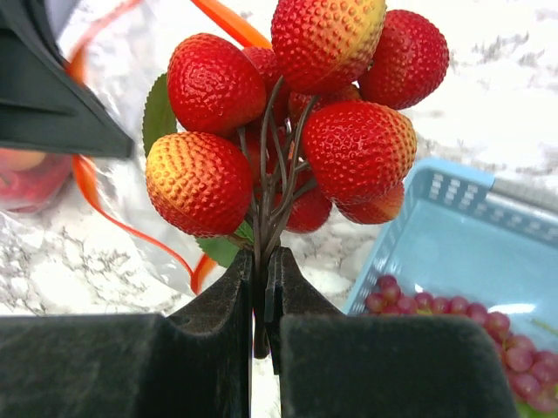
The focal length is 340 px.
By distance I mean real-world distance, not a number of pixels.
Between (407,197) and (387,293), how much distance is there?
0.094 meters

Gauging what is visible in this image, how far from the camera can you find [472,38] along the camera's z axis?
0.405 meters

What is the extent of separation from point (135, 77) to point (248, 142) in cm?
54.1

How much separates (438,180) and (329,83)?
246mm

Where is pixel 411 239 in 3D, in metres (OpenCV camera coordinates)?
(0.138, 0.031, 0.363)

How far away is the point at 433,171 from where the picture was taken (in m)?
0.302

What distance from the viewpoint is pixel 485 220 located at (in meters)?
0.343

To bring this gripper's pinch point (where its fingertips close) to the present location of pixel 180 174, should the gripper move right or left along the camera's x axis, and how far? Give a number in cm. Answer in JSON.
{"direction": "left", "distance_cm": 2.4}

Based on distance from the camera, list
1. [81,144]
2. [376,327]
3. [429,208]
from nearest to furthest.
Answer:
[376,327], [81,144], [429,208]

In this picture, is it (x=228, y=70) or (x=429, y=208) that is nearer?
(x=228, y=70)

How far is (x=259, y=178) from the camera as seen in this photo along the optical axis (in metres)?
0.128

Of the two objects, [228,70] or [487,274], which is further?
[487,274]

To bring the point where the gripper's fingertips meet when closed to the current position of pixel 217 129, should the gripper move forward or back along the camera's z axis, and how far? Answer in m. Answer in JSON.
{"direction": "back", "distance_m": 0.032}

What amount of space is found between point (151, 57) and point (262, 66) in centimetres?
53.7

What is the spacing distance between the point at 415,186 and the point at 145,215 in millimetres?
364

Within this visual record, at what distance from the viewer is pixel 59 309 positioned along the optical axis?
1.629 ft

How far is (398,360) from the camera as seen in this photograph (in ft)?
0.104

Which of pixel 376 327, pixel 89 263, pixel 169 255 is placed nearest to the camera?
pixel 376 327

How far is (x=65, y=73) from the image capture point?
188mm

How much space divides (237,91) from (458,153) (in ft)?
1.109

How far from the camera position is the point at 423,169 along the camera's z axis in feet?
0.999

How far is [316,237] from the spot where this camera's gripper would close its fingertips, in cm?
25.8

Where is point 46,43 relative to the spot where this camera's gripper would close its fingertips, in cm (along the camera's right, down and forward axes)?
(-12.7, -11.4, 4.5)

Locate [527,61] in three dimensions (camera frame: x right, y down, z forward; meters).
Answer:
(0.274, -0.166, 0.378)

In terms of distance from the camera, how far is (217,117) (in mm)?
114

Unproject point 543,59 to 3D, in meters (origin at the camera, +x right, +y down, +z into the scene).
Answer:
(0.289, -0.166, 0.372)

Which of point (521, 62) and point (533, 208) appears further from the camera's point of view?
point (521, 62)
